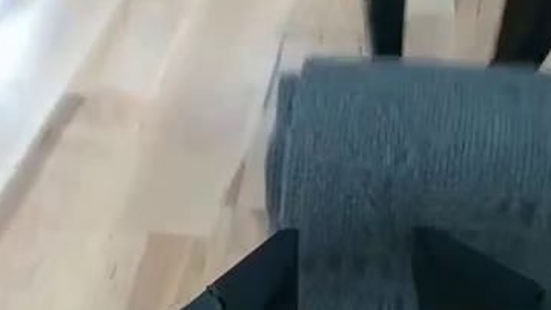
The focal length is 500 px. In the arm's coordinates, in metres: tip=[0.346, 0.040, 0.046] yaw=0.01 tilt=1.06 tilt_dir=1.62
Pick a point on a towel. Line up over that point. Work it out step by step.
Towel: pixel (544, 178)
Going straight down, the gripper lands at: (363, 254)
Error right in the picture ≈ 0.035 m
Error up in the picture ≈ 0.004 m
Picture right, in the arm's axes = (cos(yaw), sin(yaw)) = (cos(0.01), sin(0.01)) = (1.000, 0.010)
Picture up, in the arm's axes = (-sin(yaw), cos(yaw)) = (-0.010, 1.000)
Move = error right × picture right + error up × picture up = 0.035 × (1.000, 0.010) + 0.004 × (-0.010, 1.000) = (0.035, 0.004) m
Goal = tip + move = (0.346, 0.040) + (0.035, 0.004) = (0.381, 0.044) m
Distance to move = √(0.035² + 0.004²) = 0.035 m
Lined up before moving (within 0.02 m)? 0.035 ≥ 0.02, so no
